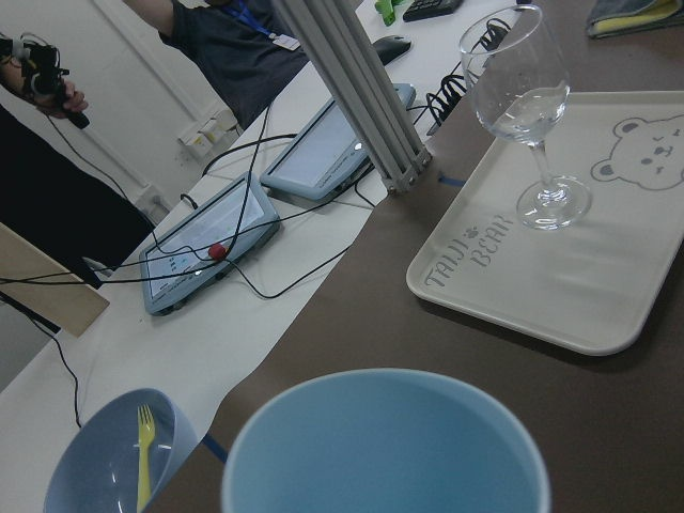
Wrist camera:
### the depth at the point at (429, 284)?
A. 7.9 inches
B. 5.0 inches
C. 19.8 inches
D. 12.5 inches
C.

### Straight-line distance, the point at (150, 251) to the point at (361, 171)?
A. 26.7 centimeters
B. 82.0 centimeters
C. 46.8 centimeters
C.

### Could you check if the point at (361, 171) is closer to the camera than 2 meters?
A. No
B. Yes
B.

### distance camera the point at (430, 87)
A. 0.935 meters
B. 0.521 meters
A.

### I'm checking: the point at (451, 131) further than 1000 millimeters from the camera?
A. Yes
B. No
B.

